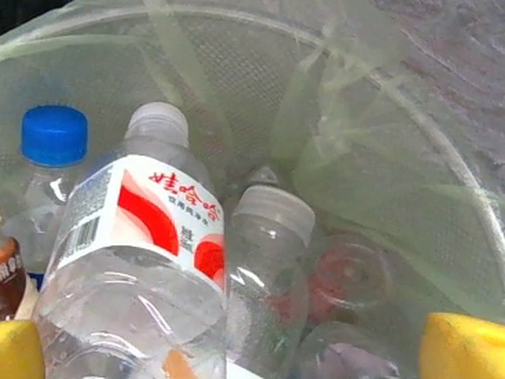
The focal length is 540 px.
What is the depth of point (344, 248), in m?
0.280
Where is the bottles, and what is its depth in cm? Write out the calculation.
Location: (142, 277)
Endpoints: (43, 286), (223, 287)
Span in pixels = sqrt((223 - 43)^2 + (287 - 286)^2) = 180 px
Physical span: about 6.5 cm
Distance from the camera = focal length * physical span / span in pixels = 540 * 6.5 / 180 = 19.5 cm
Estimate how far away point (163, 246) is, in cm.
19.2
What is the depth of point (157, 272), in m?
0.182
